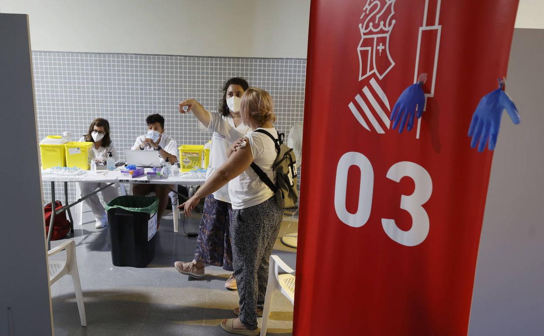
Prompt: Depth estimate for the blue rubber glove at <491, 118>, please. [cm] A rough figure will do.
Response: 172 cm

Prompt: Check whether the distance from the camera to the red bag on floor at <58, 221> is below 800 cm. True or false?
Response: True

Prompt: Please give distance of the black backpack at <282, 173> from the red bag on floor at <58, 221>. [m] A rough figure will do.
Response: 2.59 m

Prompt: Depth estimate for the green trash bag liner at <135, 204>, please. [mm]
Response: 4096 mm

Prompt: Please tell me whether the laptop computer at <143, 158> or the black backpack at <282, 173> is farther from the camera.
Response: The laptop computer

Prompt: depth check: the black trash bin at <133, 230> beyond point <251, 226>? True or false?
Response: True

